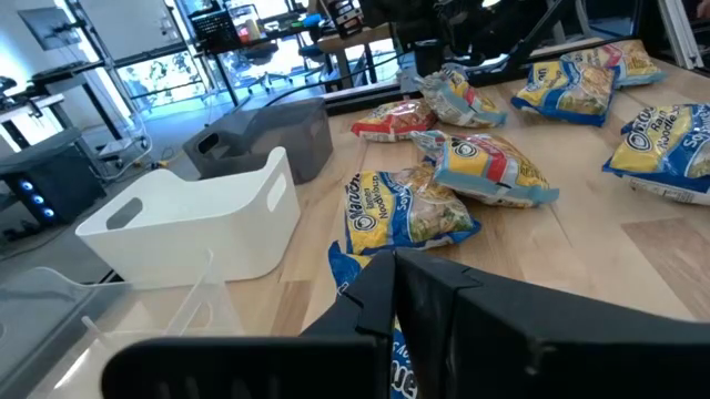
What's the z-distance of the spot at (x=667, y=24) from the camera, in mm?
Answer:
I'd estimate 578 mm.
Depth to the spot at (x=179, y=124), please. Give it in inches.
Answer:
Maybe 160.7 in.
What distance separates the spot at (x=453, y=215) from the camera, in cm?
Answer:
The depth is 32.5 cm.
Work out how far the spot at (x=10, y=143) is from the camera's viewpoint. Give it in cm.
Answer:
That's 300.5 cm.
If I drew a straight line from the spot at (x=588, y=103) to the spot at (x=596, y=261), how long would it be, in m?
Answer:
0.280 m
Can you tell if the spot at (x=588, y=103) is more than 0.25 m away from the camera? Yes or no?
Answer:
yes
